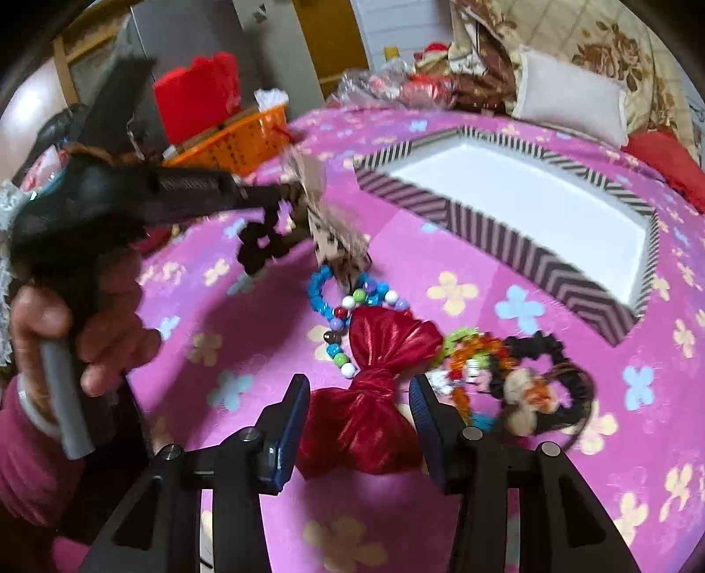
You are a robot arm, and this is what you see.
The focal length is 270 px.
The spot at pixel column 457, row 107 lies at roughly 0.674 m from the camera.
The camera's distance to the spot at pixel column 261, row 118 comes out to 0.443 m.
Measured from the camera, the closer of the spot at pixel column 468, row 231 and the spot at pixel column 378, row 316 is the spot at pixel column 378, row 316.
